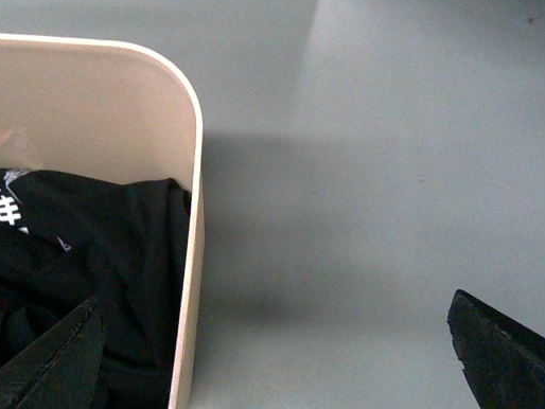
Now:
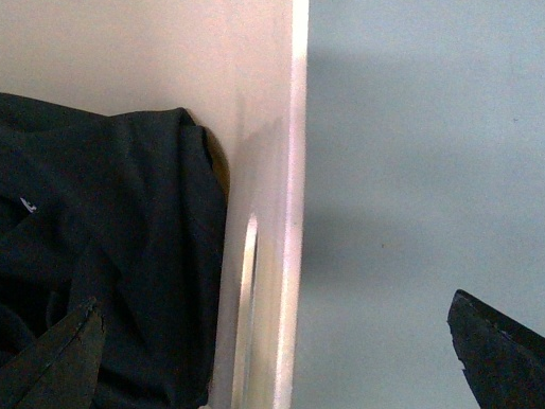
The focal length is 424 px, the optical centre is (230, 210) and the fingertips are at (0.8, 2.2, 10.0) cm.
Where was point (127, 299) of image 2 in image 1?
[132, 303]
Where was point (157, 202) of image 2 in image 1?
[152, 240]
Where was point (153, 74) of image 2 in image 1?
[149, 156]
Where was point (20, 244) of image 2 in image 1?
[60, 271]
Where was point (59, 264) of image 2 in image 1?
[85, 285]
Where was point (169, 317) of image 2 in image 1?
[158, 315]
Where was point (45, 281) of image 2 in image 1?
[75, 297]
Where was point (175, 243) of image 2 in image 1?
[163, 265]
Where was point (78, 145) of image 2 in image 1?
[103, 204]
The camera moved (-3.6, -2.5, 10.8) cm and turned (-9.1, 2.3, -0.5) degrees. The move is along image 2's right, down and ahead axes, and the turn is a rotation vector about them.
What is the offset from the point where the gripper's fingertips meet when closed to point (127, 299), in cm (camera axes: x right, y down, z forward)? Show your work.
In image 1: (132, 303)
Lens distortion: small
Without the rotation = (132, 303) rotated by (9.1, -2.3, 0.5) degrees = (116, 234)
Shift in y = 234 - 299 = -65 px
Pixels from centre = 234 - 210 = 24 px
Depth = (focal length * move down - pixels from centre * move ahead) / shift = (424 * (-2.5) - 24 * 10.8) / (-65) = (-1060 - 259.2) / (-65) = -1319.2 / (-65) = 20.3 cm
Right of the camera = (x - centre x) * depth / focal length = (127 - 230) * 20.3 / 424 = -4.9 cm
Down from the camera = (y - centre y) * depth / focal length = (299 - 210) * 20.3 / 424 = 4.3 cm
From the fingertips = (right, down, depth) - fingertips = (-4.9, 4.3, 20.3) - (0.8, 2.2, 10.0) = (-5.7, 2.1, 10.3) cm
Between the fingers? no
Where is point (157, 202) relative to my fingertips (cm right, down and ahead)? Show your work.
In image 1: (152, 240)
Lens distortion: small
Without the rotation = (152, 240) rotated by (9.1, -2.3, 0.5) degrees = (134, 172)
Shift in y = 172 - 202 = -30 px
Pixels from centre = 172 - 210 = -38 px
Depth = (focal length * move down - pixels from centre * move ahead) / shift = (424 * (-2.5) - (-38) * 10.8) / (-30) = (-1060 - (-410.4)) / (-30) = -649.6 / (-30) = 21.7 cm
Right of the camera = (x - centre x) * depth / focal length = (157 - 230) * 21.7 / 424 = -3.7 cm
Down from the camera = (y - centre y) * depth / focal length = (202 - 210) * 21.7 / 424 = -0.4 cm
From the fingertips = (right, down, depth) - fingertips = (-3.7, -0.4, 21.7) - (0.8, 2.2, 10.0) = (-4.5, -2.6, 11.7) cm
Between the fingers? no
